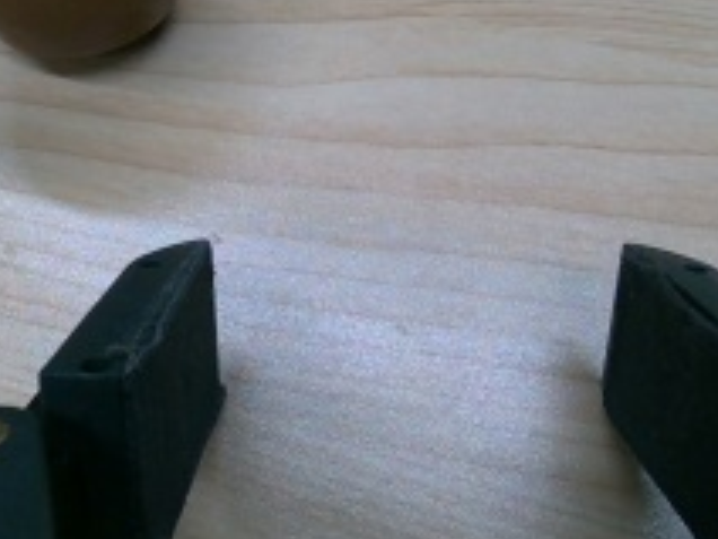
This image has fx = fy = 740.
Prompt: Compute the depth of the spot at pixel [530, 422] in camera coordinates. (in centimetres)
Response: Approximately 10.5 centimetres

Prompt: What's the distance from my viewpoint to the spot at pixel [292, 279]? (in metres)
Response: Approximately 0.116 metres

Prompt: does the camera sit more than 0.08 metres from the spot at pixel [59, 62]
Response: Yes

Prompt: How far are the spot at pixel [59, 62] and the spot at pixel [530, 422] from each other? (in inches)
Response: Approximately 4.2 inches

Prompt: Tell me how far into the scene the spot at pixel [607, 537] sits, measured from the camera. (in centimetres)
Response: Approximately 9.7 centimetres

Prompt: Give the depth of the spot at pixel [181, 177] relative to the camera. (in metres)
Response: Approximately 0.125 metres

